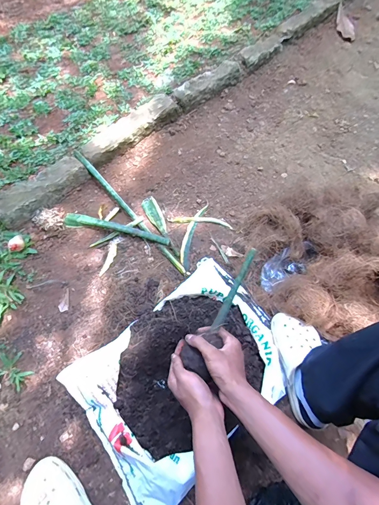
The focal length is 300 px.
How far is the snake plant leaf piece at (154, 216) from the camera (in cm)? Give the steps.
Opposite edges: (145, 198), (165, 235)
Physical size ≈ 12.3 cm
Apparent size = √((165 - 145)² + (235 - 198)²) = 42 px
Distance from the camera = focal length × physical size / apparent size = 300 × 12.3 / 42 = 87.9 cm
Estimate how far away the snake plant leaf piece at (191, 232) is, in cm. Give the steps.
Opposite edges: (206, 204), (187, 272)
Physical size ≈ 19.9 cm
Apparent size = √((206 - 187)² + (272 - 204)²) = 71 px
Distance from the camera = focal length × physical size / apparent size = 300 × 19.9 / 71 = 84.1 cm
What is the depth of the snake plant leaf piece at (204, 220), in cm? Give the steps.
Opposite edges: (168, 219), (231, 226)
Physical size ≈ 18.4 cm
Apparent size = √((231 - 168)² + (226 - 219)²) = 63 px
Distance from the camera = focal length × physical size / apparent size = 300 × 18.4 / 63 = 87.6 cm
